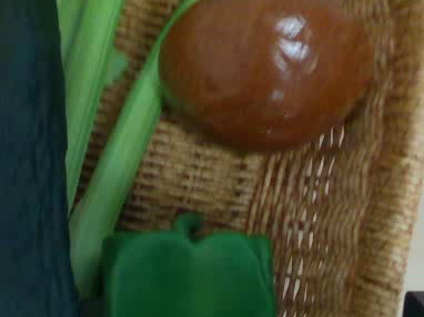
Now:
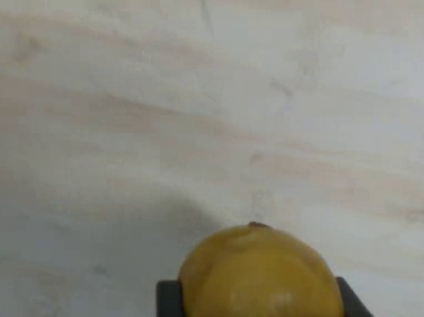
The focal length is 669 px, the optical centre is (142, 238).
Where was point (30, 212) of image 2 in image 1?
out of view
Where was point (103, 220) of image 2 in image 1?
out of view
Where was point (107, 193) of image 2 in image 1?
out of view
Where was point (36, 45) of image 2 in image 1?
out of view
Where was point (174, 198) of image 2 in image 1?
out of view
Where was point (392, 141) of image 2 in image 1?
out of view
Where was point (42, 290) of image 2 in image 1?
out of view
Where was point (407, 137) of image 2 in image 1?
out of view
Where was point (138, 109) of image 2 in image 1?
out of view
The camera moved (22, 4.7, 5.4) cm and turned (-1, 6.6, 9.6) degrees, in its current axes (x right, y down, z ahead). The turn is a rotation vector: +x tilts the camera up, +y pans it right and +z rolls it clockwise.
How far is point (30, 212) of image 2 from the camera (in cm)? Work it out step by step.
In image 1: out of view, so can't triangulate
Depth by eye ≈ 26.0 cm
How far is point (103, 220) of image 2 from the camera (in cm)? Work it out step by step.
In image 1: out of view, so can't triangulate
Depth by eye ≈ 26.2 cm
